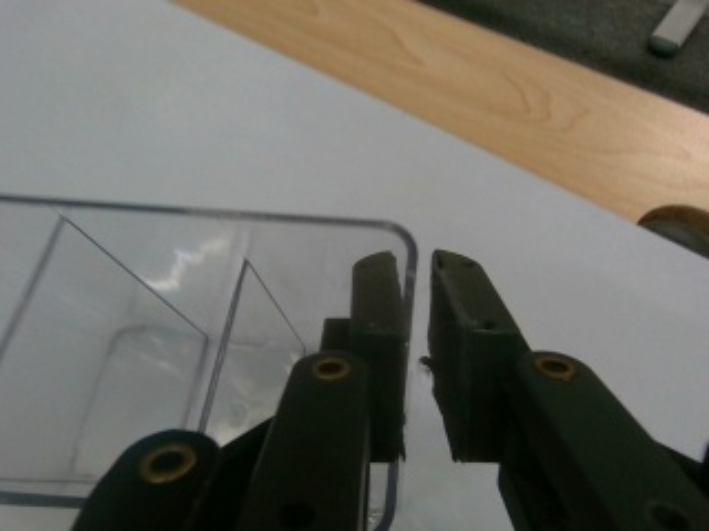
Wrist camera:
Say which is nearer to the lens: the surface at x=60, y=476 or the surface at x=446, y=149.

The surface at x=60, y=476

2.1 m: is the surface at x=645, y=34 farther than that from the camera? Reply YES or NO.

NO

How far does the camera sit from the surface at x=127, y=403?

0.196 m

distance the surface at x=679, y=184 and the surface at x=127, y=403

0.270 m

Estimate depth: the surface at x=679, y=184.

0.230 m

